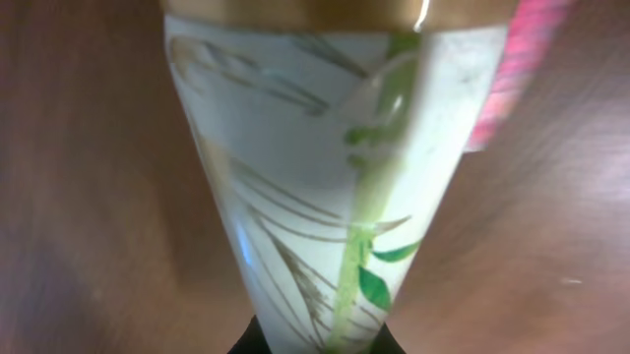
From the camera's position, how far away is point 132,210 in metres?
0.236

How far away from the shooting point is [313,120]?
0.161 m

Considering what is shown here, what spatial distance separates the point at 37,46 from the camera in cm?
21.3

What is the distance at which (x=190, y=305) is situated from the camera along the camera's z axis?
0.828 ft

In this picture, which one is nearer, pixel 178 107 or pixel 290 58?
pixel 290 58

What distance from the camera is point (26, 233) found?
26.1 centimetres

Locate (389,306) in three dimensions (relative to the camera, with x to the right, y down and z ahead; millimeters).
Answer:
(51, 87, 212)

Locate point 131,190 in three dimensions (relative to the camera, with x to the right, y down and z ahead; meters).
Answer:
(-0.132, 0.011, 0.232)

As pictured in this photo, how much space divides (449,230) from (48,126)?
28.7cm

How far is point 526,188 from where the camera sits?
0.604 feet

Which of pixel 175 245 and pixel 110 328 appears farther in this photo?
pixel 110 328

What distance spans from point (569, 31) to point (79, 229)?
0.347 m

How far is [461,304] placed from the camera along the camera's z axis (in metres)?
0.212

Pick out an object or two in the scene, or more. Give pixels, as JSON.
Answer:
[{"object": "white leaf-print sachet", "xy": [325, 197]}]

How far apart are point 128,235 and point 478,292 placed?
0.834 ft

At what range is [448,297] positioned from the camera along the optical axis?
0.212 m

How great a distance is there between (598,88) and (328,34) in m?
0.143
